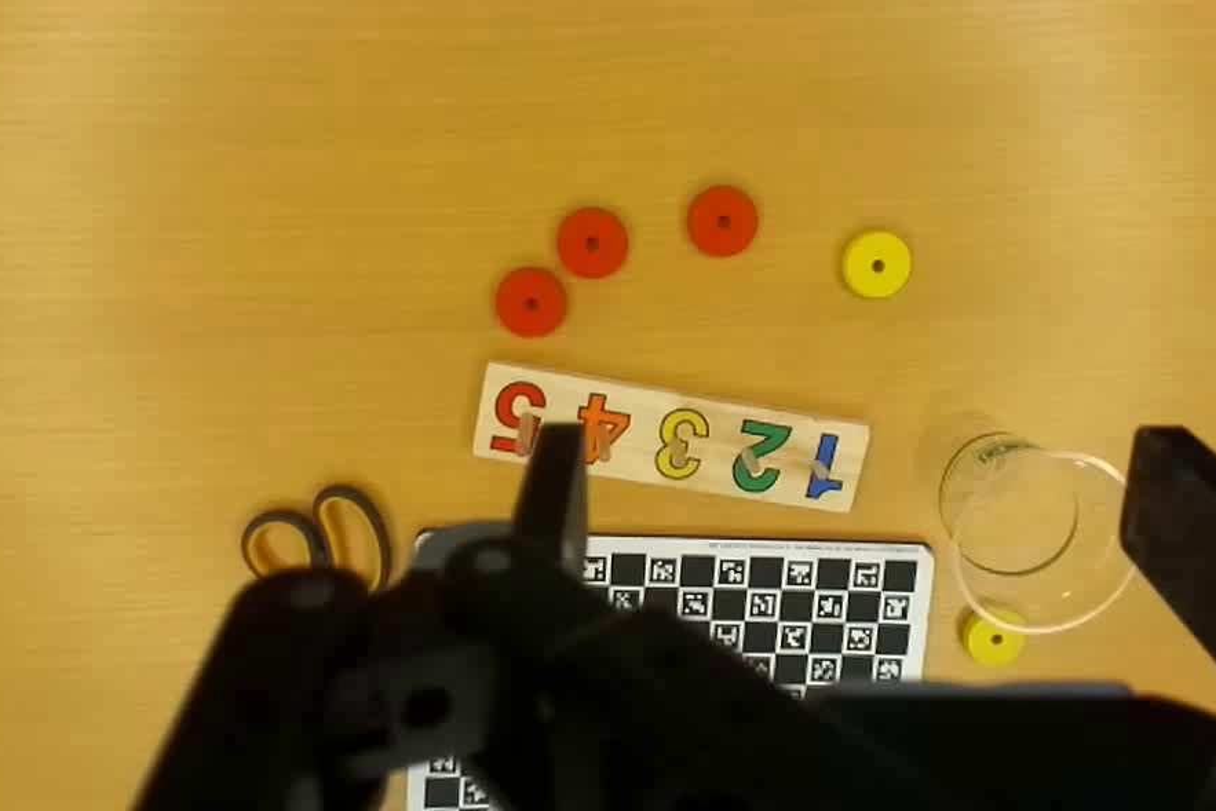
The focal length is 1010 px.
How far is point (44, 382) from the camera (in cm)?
52.9
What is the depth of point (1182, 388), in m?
0.589
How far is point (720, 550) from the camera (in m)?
0.579
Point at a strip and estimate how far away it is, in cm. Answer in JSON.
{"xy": [639, 441], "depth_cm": 55.3}
